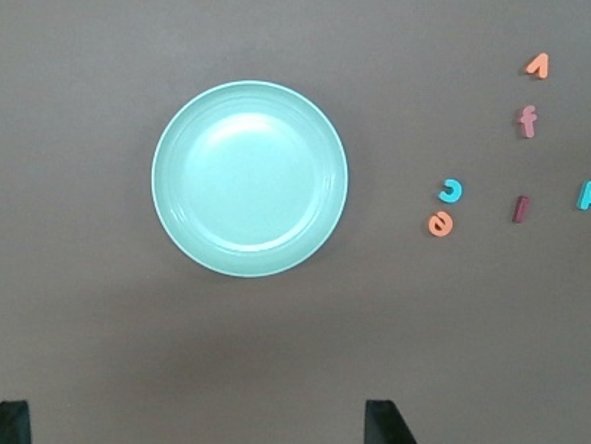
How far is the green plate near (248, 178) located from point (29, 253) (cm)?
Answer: Roughly 24.4 centimeters.
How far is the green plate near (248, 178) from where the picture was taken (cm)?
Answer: The green plate near (248, 178) sits about 58.5 centimeters away.
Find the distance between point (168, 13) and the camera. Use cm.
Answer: Maybe 55.6 centimeters.
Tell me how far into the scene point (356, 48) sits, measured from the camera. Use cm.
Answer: Roughly 58.6 centimeters.
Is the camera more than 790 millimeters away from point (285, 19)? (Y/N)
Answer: N.
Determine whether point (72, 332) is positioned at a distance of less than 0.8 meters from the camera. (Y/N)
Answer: Y.
